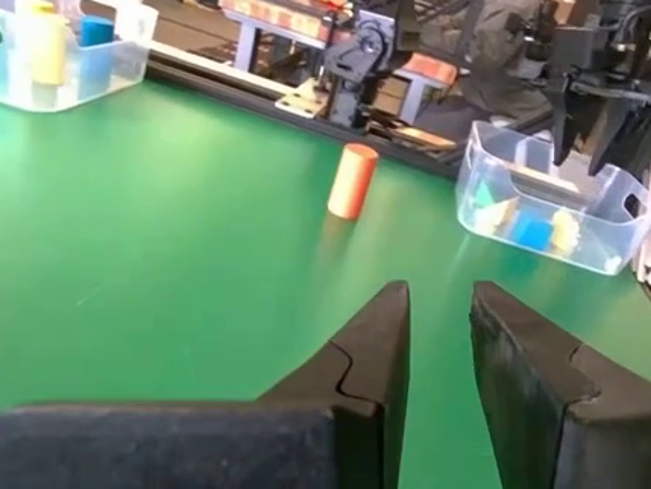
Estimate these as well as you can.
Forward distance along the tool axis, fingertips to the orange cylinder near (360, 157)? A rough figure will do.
31 cm
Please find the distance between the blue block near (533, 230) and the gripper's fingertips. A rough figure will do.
39 cm
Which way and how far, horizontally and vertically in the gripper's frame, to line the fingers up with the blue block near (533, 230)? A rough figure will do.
right 12 cm, down 12 cm
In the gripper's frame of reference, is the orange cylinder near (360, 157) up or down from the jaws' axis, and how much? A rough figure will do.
down 4 cm
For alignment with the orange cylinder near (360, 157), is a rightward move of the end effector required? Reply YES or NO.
NO
